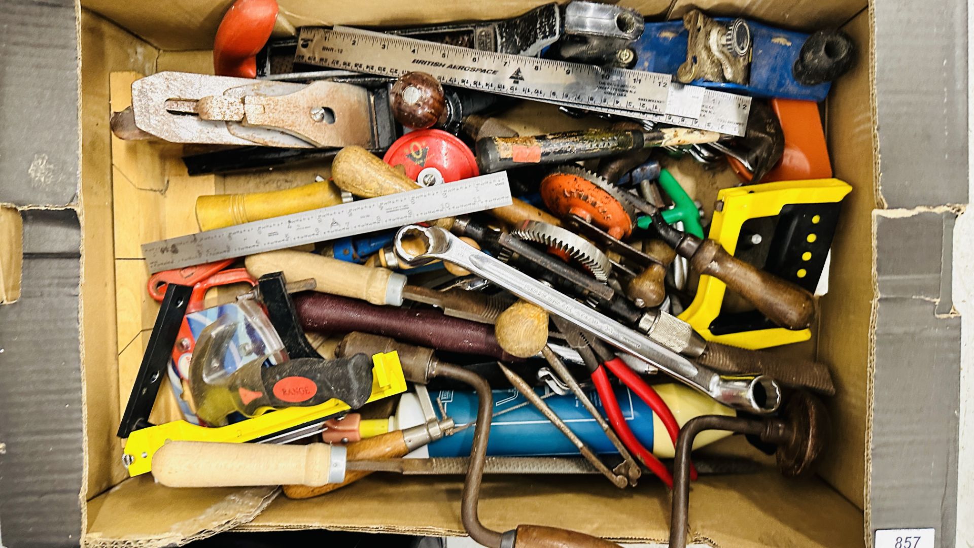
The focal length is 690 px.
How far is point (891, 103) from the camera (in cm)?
36.5
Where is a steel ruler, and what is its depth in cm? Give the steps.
Pixel: (528, 77)
Opposite edges: (298, 42), (746, 112)
Apparent span = sqrt((746 - 298)^2 + (112 - 42)^2) = 453 px
Physical span: about 31.3 cm
Distance from the camera = focal length * physical span / apparent span = 690 * 31.3 / 453 = 47.7 cm
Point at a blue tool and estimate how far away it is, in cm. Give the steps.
Pixel: (763, 59)
Opposite edges: (632, 47), (846, 68)
Apparent span = sqrt((846 - 632)^2 + (68 - 47)^2) = 215 px
Physical span: about 14.6 cm
Distance from the camera = focal length * physical span / apparent span = 690 * 14.6 / 215 = 46.9 cm
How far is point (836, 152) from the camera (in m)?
0.47
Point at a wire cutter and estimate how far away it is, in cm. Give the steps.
Pixel: (610, 402)
Opposite edges: (553, 316), (692, 478)
Apparent span = sqrt((692 - 553)^2 + (478 - 316)^2) = 213 px
Physical span: about 14.4 cm
Distance from the camera = focal length * physical span / apparent span = 690 * 14.4 / 213 = 46.6 cm
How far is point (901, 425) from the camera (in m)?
0.37
